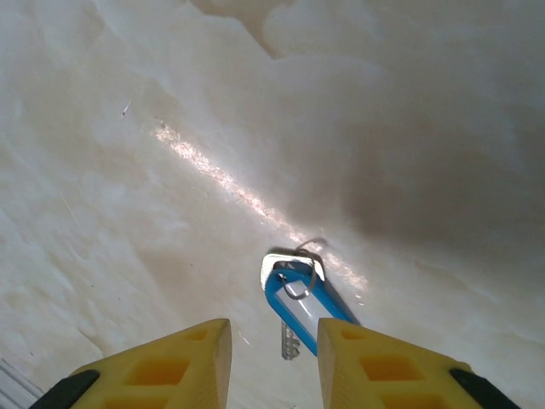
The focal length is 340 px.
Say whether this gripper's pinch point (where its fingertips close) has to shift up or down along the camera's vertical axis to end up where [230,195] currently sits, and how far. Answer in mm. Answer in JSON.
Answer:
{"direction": "up", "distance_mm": 40}

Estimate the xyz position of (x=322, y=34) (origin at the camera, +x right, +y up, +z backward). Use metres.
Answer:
(0.015, 0.051, -0.098)

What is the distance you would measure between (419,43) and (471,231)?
0.192 ft

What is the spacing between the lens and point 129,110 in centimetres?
12.7

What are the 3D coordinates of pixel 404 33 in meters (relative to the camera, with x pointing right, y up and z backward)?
(0.036, 0.048, -0.091)

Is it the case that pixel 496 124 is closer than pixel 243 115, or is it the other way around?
pixel 496 124

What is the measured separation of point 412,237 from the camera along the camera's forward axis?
0.364ft

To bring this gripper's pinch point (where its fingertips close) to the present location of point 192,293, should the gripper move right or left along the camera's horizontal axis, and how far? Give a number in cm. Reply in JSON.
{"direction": "left", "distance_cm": 3.7}

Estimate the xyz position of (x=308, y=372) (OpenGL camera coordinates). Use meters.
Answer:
(0.016, -0.072, -0.147)

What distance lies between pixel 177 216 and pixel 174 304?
0.047m

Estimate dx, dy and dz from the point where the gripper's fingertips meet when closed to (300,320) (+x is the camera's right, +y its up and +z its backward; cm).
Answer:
(1.0, -0.9, -3.7)

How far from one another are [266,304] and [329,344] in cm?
6.6

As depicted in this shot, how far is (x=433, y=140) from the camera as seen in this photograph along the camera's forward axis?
9.9cm

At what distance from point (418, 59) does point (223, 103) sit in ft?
0.203

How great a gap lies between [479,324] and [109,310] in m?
0.168

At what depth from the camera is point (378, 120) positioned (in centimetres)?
10.1

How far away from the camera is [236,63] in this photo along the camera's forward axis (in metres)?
0.108

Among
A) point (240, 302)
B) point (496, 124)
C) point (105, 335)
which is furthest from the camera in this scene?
point (105, 335)

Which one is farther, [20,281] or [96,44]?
[20,281]

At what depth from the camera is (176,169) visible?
130 millimetres

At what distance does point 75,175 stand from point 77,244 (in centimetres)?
3.7

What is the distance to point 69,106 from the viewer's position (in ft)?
0.443

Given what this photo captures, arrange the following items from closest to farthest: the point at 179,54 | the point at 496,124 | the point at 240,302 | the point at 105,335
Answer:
the point at 496,124, the point at 179,54, the point at 240,302, the point at 105,335

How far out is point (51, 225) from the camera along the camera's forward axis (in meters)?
0.164

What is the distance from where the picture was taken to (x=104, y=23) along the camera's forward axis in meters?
0.117

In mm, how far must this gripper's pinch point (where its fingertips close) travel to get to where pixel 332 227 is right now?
43
